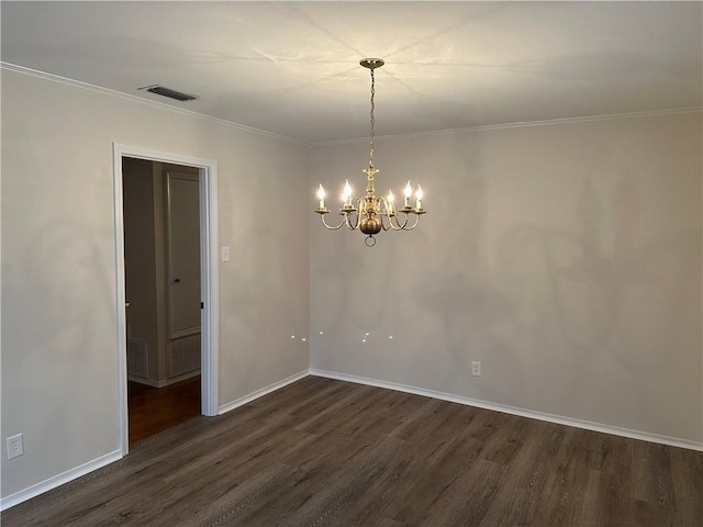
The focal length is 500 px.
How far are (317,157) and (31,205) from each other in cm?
277

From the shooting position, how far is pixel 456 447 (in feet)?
11.8

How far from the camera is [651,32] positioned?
2170mm

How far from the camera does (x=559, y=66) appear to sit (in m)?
2.63

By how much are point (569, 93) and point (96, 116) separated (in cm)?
296

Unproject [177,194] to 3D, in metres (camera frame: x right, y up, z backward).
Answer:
(-1.72, 0.68, -4.98)

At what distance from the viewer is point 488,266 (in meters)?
4.28

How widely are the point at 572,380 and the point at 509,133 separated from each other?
2.05 m

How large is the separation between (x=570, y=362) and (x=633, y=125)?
1851mm

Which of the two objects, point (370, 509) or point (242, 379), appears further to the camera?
point (242, 379)

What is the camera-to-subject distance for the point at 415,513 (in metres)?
2.78

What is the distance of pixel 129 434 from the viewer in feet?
12.4

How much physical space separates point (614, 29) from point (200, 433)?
362 centimetres

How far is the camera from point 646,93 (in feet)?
10.4

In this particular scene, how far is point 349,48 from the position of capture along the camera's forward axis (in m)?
2.38

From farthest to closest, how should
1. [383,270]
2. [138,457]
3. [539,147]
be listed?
[383,270], [539,147], [138,457]

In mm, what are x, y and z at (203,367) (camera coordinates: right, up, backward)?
(-1208, -849, -4125)

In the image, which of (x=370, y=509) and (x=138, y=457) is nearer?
(x=370, y=509)

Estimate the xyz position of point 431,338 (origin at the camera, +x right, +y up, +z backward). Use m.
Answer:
(0.73, -0.69, -4.61)

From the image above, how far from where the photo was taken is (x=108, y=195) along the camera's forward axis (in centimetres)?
322

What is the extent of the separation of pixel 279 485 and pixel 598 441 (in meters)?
2.34

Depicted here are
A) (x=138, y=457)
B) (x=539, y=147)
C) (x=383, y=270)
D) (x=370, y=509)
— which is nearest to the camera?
(x=370, y=509)

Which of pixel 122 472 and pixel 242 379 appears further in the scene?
pixel 242 379
